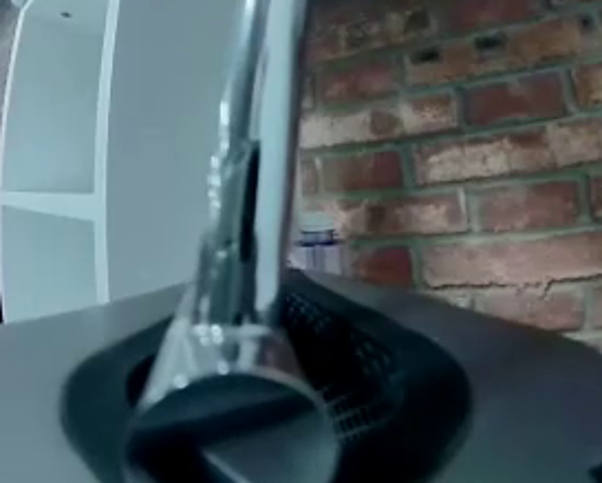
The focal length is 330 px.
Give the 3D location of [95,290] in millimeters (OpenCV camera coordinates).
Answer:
(-273, 82, 429)

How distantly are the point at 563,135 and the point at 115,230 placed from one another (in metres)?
0.41

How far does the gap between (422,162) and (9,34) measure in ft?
7.46

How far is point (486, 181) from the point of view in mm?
339

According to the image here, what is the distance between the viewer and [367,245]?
1.389 ft

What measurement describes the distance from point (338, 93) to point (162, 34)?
268 mm

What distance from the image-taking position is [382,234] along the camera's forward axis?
410 mm

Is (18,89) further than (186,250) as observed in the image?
Yes

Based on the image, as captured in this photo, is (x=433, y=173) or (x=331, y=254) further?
(x=433, y=173)

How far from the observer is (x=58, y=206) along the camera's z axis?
21.0 cm

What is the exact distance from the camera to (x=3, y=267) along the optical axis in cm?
31.9

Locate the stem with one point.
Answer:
(254, 106)

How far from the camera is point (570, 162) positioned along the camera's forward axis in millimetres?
292

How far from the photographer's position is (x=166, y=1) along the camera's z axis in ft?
0.59

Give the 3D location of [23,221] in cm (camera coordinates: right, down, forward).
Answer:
(-32.4, 0.2, 33.0)

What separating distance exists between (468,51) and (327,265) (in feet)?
0.92

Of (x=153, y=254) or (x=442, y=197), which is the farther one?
(x=442, y=197)

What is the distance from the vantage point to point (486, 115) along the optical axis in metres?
0.32
